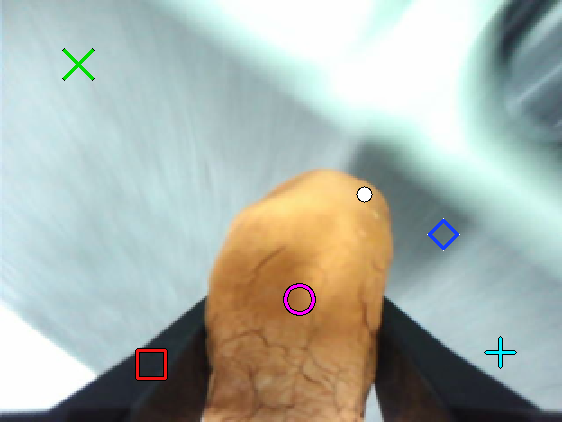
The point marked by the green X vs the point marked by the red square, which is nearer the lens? point marked by the red square
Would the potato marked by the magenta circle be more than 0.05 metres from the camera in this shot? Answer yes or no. Yes
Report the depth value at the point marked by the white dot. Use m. 0.105
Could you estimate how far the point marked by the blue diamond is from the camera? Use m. 0.188
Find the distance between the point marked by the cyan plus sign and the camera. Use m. 0.194
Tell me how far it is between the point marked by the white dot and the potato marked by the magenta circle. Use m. 0.034
